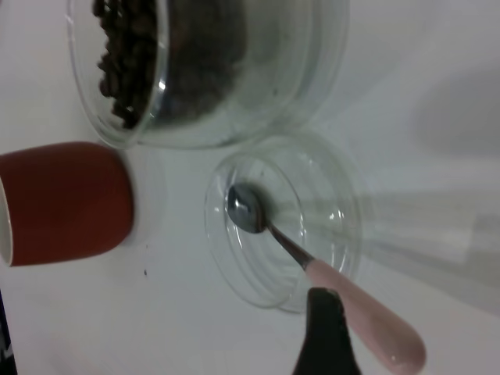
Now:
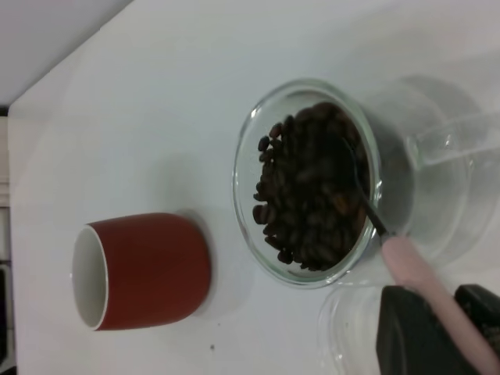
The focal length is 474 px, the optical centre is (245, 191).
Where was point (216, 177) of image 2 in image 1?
hidden
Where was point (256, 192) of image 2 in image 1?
[101, 61]
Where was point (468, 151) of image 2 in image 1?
out of view
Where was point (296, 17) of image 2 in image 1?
out of view
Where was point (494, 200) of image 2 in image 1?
[345, 25]
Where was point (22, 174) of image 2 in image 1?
out of view
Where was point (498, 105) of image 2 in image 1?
out of view
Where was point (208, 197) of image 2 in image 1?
hidden
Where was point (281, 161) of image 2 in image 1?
[113, 18]
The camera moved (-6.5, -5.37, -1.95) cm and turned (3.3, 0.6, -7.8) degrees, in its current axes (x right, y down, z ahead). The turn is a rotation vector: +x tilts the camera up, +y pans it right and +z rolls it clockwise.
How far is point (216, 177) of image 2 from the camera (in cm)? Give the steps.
Match in image 1: hidden, so can't triangulate
Depth by eye ≈ 38.0 cm
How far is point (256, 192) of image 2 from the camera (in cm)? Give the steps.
Match in image 1: (101, 61)
Lens distortion: small
With the camera's turn undone = (101, 61) rotated by (-3.3, -0.6, 7.8) degrees = (115, 71)
Shift in x = 115 − 256 = -141 px
Pixels from centre = 115 − 245 = -130 px
Depth = (focal length × move right − pixels from centre × move ahead) ÷ shift = (474 × (-6.5) − (-130) × (-1.95)) ÷ (-141) = (-3081 − 253.5) ÷ (-141) = -3334.5 ÷ (-141) = 23.6 cm
